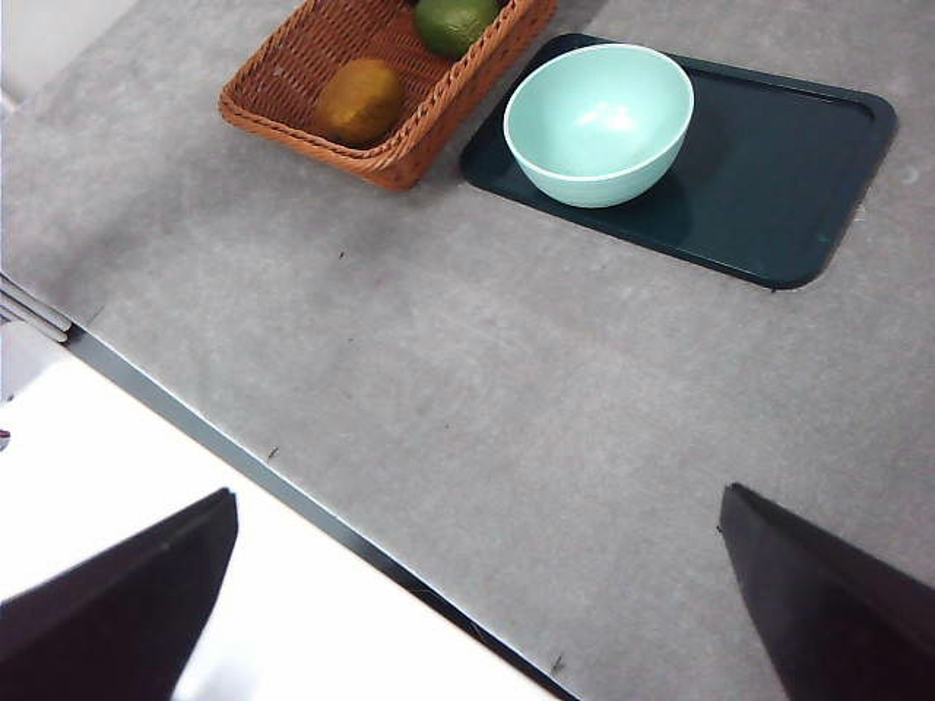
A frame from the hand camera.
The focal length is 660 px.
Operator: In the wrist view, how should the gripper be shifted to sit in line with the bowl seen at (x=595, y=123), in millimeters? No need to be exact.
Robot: 84 right and 51 up
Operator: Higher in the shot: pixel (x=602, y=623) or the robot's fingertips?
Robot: the robot's fingertips
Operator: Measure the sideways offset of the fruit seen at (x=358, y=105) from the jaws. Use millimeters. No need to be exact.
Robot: 91 left
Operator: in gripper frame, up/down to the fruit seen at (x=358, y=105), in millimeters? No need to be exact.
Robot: 63 up
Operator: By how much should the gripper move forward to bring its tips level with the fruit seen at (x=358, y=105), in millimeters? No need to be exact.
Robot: 428
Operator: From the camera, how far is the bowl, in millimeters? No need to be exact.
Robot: 479
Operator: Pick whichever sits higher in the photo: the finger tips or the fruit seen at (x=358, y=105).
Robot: the fruit seen at (x=358, y=105)
